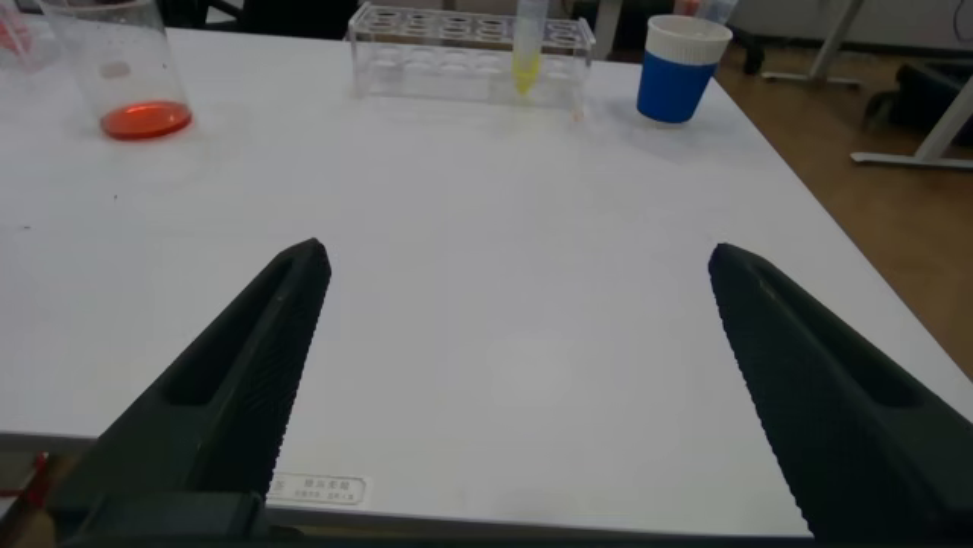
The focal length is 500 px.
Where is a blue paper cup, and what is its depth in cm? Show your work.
Pixel: (687, 40)
Endpoints: (644, 65), (711, 74)
Size in pixels = √((711 - 644)² + (74 - 65)²) = 68 px
Actual size ≈ 6.3 cm
Depth = focal length × actual size / size in pixels = 500 × 6.3 / 68 = 46.3 cm
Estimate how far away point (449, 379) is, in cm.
26.7
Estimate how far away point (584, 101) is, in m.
0.541
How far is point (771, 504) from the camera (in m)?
0.227
